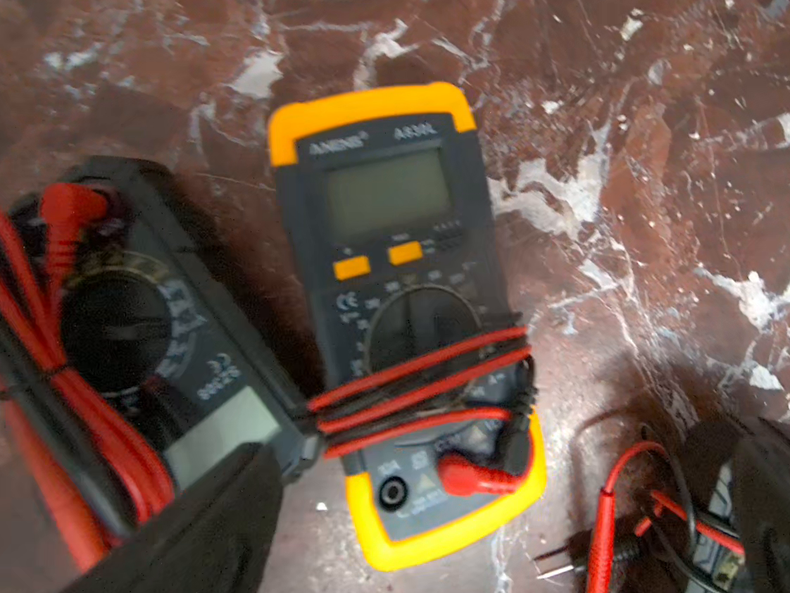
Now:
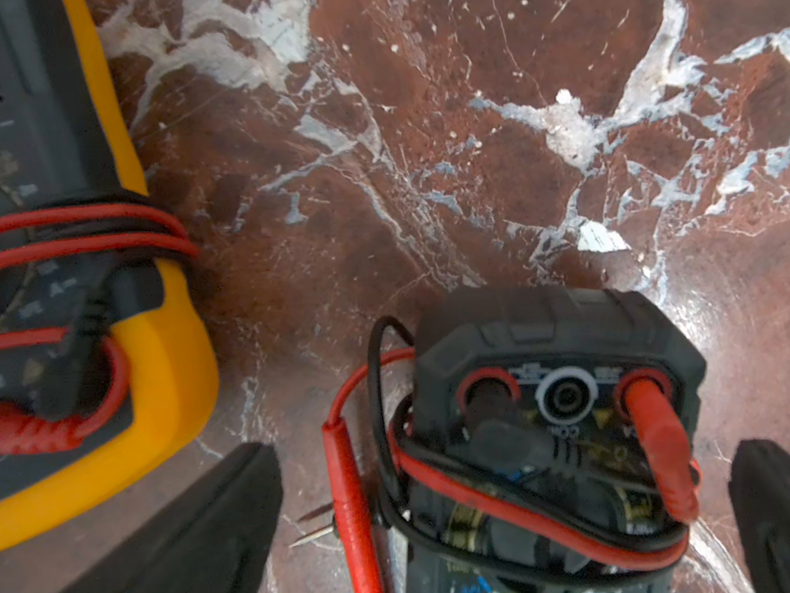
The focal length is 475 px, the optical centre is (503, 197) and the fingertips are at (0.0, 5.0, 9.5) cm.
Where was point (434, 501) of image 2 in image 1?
[713, 558]
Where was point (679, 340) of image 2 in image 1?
out of view
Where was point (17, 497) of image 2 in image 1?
[459, 521]
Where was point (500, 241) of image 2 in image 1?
[701, 370]
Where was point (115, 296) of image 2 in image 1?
[527, 389]
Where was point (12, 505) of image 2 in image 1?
[456, 526]
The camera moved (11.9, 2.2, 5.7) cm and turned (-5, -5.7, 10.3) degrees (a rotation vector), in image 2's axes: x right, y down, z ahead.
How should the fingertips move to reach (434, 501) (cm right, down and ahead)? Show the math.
Same point in image 1: (713, 558)
Lens distortion: small
Corrected for the turn = (713, 558) rotated by (5, 5.7, -10.3) degrees = (817, 468)
Shift in x = 817 - 434 = 383 px
Pixels from centre = 817 - 503 = 314 px
Depth = (focal length · move right - pixels from centre · move ahead) / shift = (475 · 11.9 - 314 · 5.7) / 383 = (5652.5 - 1789.8) / 383 = 3862.7 / 383 = 10.1 cm
Right of the camera ≈ -1.5 cm
Down from the camera ≈ 6.1 cm
Offset = (right, down, depth) - fingertips = (-1.5, 6.1, 10.1) - (0.0, 5.0, 9.5) = (-1.5, 1.1, 0.6) cm
Between the fingers? maybe
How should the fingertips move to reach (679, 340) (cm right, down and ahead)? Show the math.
Same point in image 1: out of view, so can't triangulate
Depth ≈ 10.5 cm
Right of the camera ≈ 3.9 cm
Down from the camera ≈ 3.0 cm
Offset = (right, down, depth) - fingertips = (3.9, 3.0, 10.5) - (0.0, 5.0, 9.5) = (3.9, -2.0, 1.0) cm
Between the fingers? no
